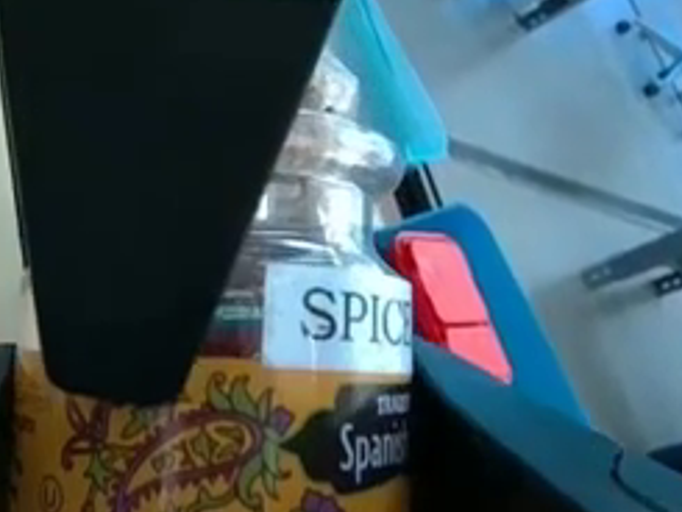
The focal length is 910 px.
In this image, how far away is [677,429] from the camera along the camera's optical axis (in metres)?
3.145

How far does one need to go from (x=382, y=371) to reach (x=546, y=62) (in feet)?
12.781

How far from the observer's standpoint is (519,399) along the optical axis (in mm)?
94

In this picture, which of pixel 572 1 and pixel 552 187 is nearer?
pixel 552 187

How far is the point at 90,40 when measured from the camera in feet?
0.224

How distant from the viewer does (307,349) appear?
0.263 ft

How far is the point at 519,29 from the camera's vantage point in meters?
3.763

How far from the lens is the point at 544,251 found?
2981mm

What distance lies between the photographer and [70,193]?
7.1 cm

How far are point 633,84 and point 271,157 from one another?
4.767m

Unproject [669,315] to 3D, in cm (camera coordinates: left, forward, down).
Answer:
(-112.9, 355.9, 21.0)

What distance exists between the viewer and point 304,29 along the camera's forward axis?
7.2 centimetres

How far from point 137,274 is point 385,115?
1.319ft

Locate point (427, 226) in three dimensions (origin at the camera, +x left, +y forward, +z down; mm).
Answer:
(-36, 428, -13)

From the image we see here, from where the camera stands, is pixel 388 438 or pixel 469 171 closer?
pixel 388 438

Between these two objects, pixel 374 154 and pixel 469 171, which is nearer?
pixel 374 154

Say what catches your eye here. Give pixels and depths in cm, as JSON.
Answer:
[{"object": "yellow patterned label", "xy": [162, 471], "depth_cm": 7.8}]
